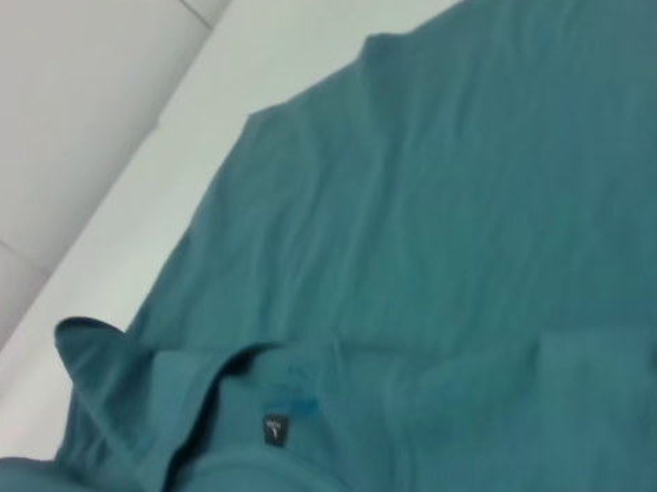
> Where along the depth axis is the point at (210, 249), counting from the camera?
615 mm
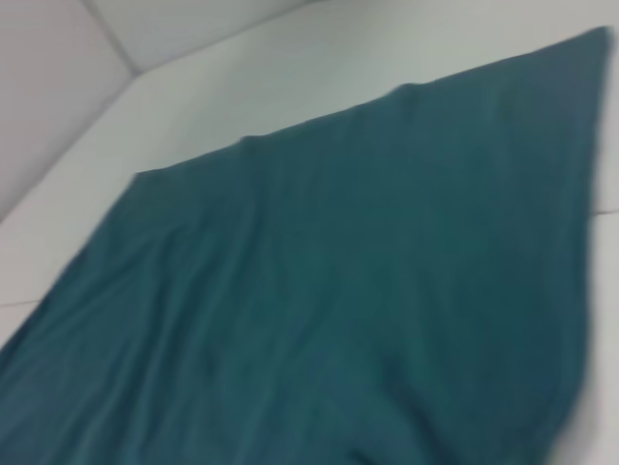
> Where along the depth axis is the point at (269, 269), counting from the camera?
473 mm
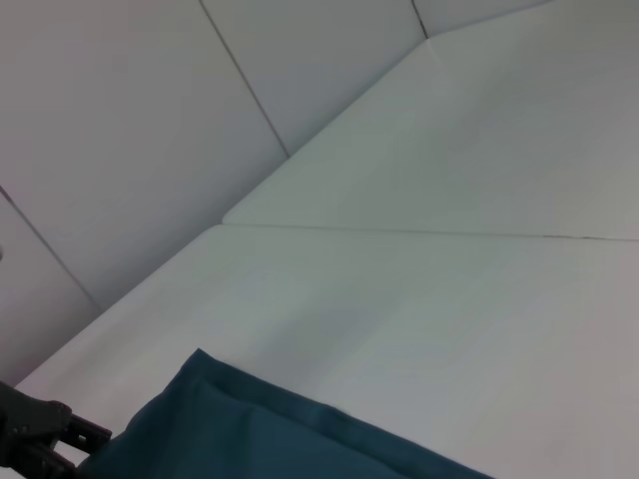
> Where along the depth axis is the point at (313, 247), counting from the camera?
689 mm
